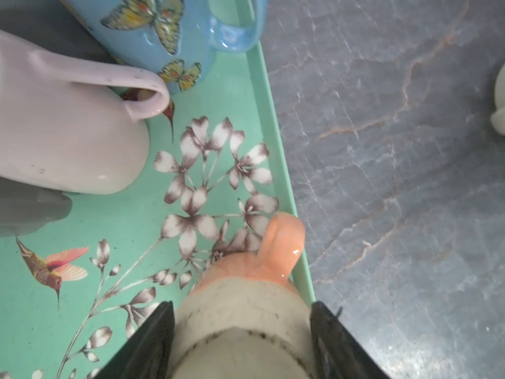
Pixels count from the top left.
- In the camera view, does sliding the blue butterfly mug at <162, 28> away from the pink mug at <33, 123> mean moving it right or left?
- Right
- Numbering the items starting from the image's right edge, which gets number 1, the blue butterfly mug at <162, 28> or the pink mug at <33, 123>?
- The blue butterfly mug
